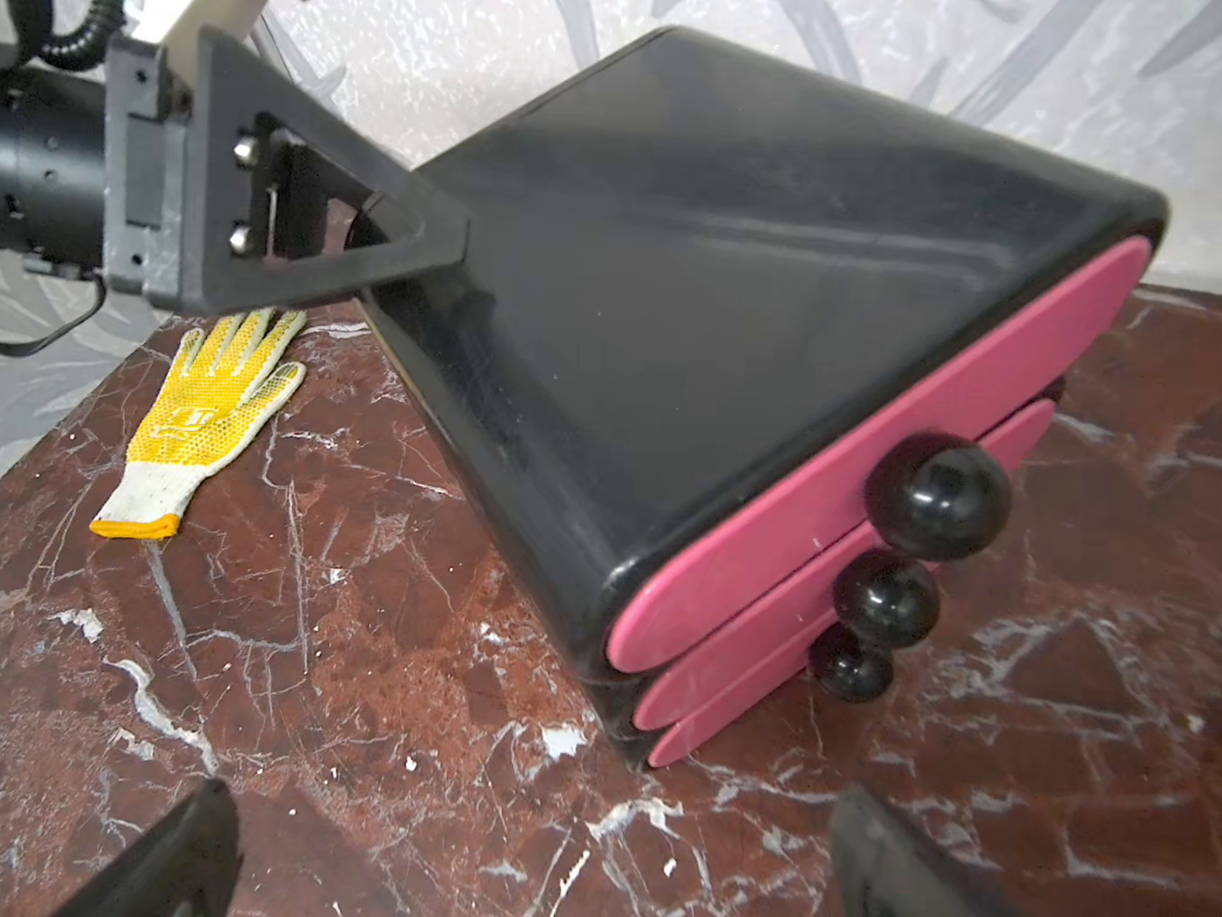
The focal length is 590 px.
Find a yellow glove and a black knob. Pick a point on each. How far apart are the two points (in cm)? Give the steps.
Yellow glove: at (216, 404), depth: about 49.2 cm
Black knob: at (936, 495), depth: about 14.1 cm
Offset across the image: about 36.1 cm
Depth offset = 49.2 - 14.1 = 35.1 cm
Total distance = sqrt(offset across the image^2 + depth offset^2) = sqrt(36.1^2 + 35.1^2) = 50.4 cm
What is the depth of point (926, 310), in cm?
15.0
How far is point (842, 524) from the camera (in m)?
0.163
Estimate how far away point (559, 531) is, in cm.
14.3
